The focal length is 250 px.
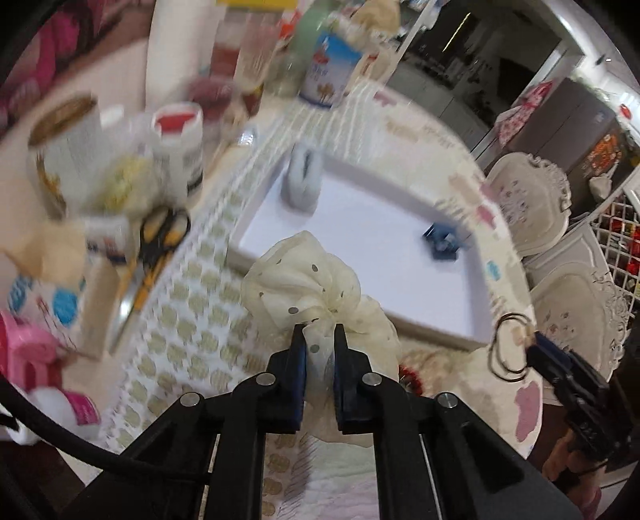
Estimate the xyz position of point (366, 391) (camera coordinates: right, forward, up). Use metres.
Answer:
(0.015, 0.070, -0.039)

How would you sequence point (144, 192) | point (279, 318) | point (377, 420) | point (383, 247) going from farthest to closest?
point (383, 247) > point (144, 192) > point (279, 318) > point (377, 420)

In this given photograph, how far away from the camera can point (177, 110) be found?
0.17 metres

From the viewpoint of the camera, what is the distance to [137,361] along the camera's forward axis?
160 millimetres

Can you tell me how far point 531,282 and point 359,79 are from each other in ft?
5.28

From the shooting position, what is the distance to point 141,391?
15.0cm

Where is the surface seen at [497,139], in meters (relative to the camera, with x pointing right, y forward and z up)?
(1.522, 1.481, 1.110)

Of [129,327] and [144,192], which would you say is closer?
[129,327]

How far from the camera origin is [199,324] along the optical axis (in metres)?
0.20

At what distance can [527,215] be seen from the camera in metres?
0.69

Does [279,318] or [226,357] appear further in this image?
[226,357]

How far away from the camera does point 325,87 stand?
0.42 meters

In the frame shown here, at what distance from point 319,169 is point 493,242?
429mm

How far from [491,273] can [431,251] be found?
0.578 ft

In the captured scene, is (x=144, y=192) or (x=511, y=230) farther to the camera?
(x=511, y=230)

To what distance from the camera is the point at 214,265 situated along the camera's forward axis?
8.88 inches

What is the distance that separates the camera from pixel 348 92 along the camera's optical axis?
56.6 cm

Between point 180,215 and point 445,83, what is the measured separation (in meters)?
3.90

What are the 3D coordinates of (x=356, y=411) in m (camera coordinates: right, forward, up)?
(0.011, 0.065, -0.043)

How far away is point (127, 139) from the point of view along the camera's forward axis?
161 millimetres

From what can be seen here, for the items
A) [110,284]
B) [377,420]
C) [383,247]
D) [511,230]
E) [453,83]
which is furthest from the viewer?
[453,83]

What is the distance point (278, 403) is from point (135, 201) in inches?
10.01

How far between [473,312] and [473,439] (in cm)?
32.3
